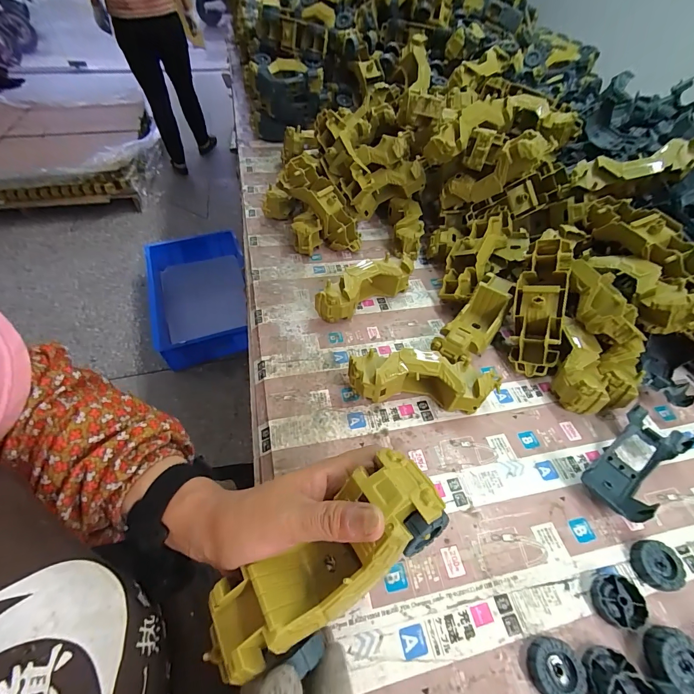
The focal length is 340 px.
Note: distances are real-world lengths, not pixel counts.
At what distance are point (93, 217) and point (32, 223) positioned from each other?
1.002ft

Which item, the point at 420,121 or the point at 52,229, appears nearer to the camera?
the point at 420,121

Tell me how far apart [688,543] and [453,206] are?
0.53 metres

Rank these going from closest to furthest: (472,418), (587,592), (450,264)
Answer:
1. (587,592)
2. (472,418)
3. (450,264)

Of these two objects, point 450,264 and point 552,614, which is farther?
point 450,264

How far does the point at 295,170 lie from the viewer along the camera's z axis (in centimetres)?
56.8

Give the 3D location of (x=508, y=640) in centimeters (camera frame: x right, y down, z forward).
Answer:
(13.3, 24.1, 28.0)

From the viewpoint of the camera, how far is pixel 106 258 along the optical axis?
5.729ft

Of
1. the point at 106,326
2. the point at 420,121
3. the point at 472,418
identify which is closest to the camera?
the point at 472,418

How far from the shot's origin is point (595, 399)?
0.38m

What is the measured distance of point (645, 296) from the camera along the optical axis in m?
0.42

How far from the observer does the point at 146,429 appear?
269 mm

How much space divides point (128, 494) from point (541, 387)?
459 mm

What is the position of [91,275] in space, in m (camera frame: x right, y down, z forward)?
(-1.250, -0.352, 1.663)

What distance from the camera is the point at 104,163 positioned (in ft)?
6.22

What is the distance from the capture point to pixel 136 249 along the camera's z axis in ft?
5.87

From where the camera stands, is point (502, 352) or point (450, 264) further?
point (450, 264)

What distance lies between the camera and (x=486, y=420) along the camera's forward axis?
16.04 inches

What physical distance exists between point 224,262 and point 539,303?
1566 mm

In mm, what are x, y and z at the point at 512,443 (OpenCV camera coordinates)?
(189, 110, 389)

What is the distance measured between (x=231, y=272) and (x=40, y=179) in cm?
123.9

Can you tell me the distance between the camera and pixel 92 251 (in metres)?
1.78

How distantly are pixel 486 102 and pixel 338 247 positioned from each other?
0.34 metres
